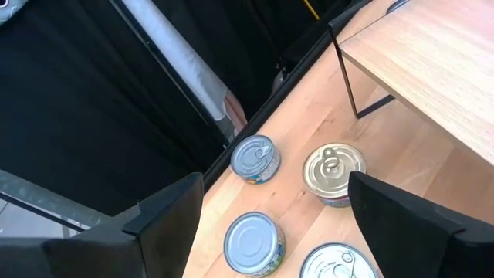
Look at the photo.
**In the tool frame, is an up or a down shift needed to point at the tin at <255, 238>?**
down

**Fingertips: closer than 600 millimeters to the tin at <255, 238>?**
yes

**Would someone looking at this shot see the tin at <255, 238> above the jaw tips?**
no

